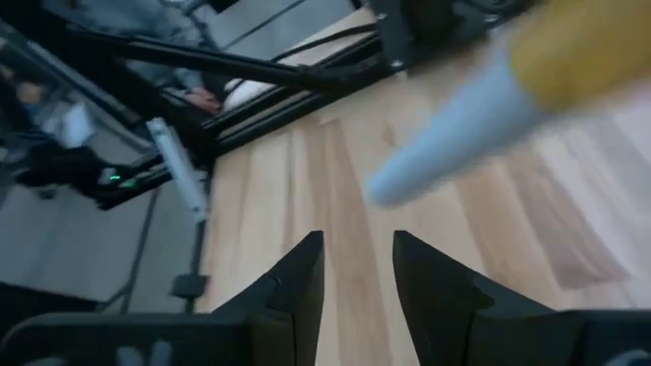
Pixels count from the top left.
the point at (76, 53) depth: 35.8 centimetres
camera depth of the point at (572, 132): 27.7 centimetres
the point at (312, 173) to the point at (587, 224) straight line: 26.8 centimetres
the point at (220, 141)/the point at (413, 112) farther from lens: The point at (220, 141)
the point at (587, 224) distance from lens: 24.1 centimetres
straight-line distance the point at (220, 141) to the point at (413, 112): 29.6 centimetres
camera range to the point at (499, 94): 3.9 centimetres
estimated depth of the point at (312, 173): 40.3 centimetres
